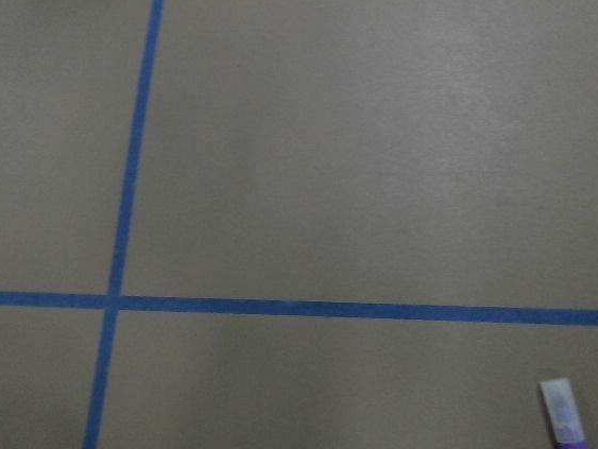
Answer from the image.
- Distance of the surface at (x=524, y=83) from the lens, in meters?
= 0.356
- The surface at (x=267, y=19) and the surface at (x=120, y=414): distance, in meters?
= 0.310
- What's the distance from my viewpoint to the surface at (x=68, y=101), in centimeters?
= 38.7
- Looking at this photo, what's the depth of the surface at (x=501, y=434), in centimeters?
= 30.0
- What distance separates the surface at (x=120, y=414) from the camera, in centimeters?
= 32.4
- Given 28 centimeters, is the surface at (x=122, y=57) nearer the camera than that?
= no
